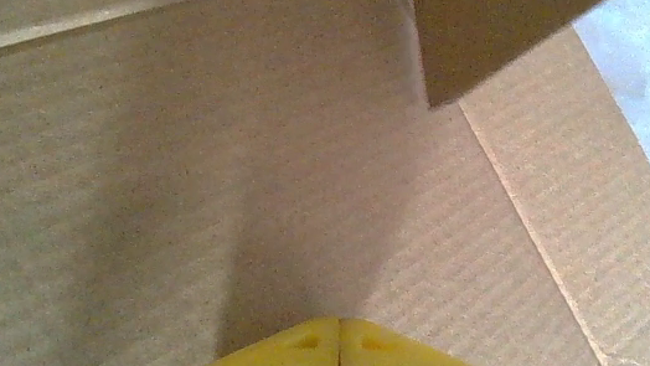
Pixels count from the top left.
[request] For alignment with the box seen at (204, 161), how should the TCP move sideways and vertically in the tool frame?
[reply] left 1.1 inches and up 1.2 inches
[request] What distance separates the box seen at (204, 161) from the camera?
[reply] 3.9 inches
